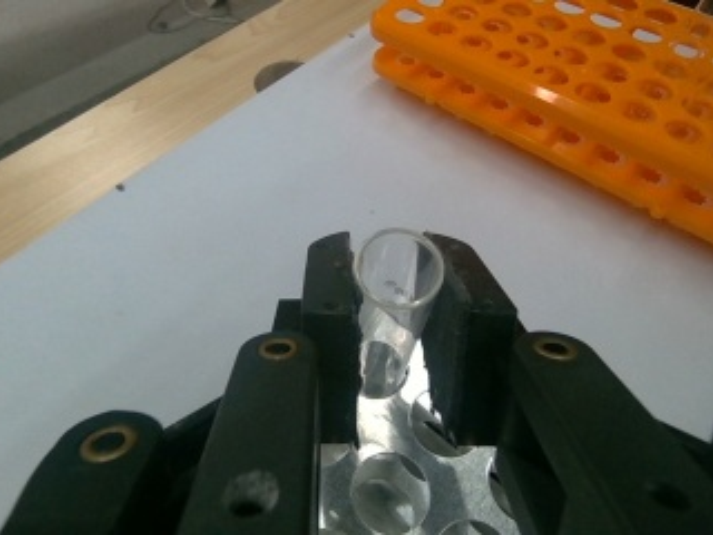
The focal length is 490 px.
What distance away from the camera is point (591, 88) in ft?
0.817

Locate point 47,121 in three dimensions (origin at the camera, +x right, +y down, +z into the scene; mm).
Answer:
(-880, -417, 1334)

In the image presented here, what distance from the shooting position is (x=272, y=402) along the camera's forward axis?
0.202ft

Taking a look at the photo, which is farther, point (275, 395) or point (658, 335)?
point (658, 335)

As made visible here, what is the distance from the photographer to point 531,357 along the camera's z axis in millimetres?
72

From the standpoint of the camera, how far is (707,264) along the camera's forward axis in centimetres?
24.7

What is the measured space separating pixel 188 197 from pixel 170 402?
0.116 metres

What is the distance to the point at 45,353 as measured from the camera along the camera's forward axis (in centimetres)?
21.2

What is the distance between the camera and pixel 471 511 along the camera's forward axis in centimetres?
9.7

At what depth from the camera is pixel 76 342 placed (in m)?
0.216

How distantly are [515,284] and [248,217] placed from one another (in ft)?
0.463

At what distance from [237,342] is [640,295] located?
0.630 feet

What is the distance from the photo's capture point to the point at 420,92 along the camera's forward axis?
0.296m

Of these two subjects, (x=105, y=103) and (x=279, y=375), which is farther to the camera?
(x=105, y=103)

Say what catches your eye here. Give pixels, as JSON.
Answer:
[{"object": "metal rack", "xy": [399, 478]}, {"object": "clear test tube", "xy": [395, 293]}]

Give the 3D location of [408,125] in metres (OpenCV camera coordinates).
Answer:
(0.032, -0.087, 0.301)

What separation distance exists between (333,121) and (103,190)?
0.149 m

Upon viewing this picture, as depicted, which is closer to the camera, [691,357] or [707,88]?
[691,357]
